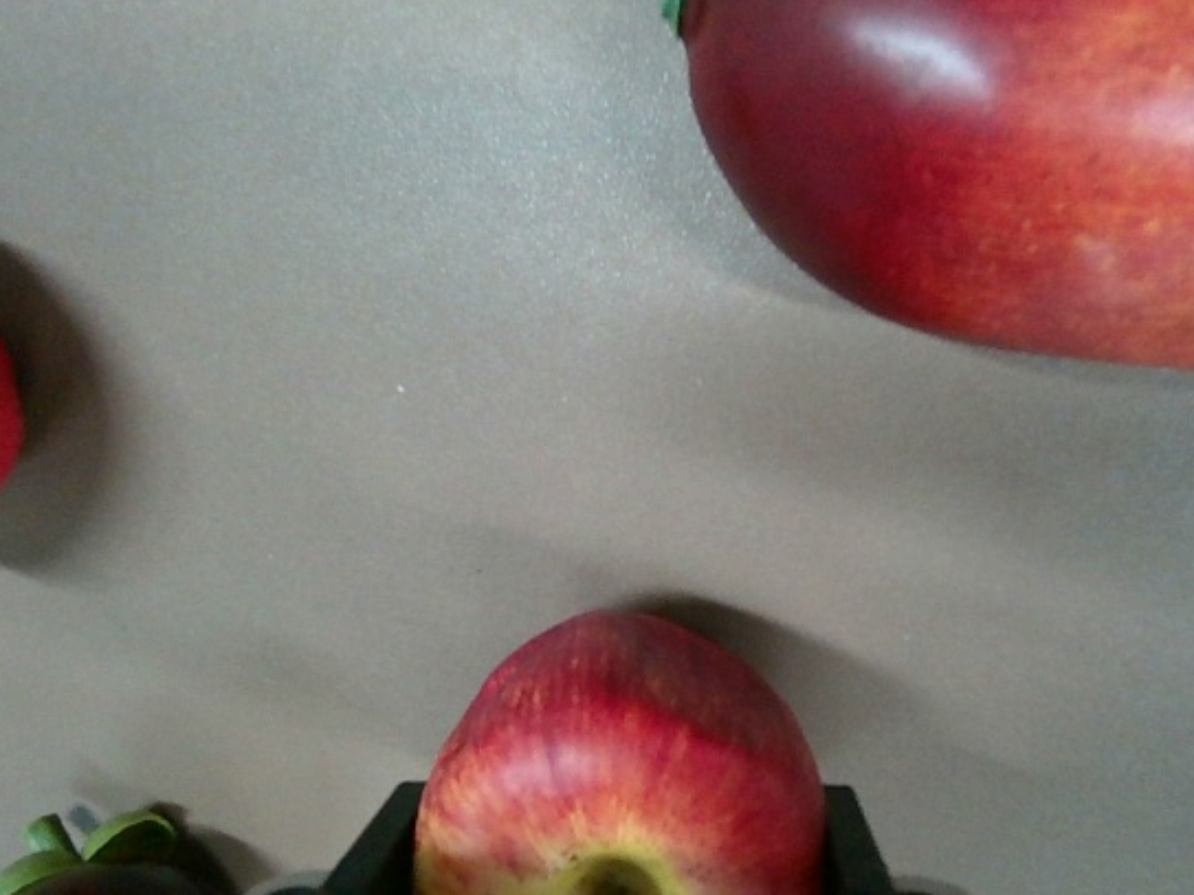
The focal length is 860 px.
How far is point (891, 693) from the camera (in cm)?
17.3
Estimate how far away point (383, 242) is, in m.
0.169
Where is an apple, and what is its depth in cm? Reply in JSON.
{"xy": [623, 819], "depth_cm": 12.3}
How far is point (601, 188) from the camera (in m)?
0.158
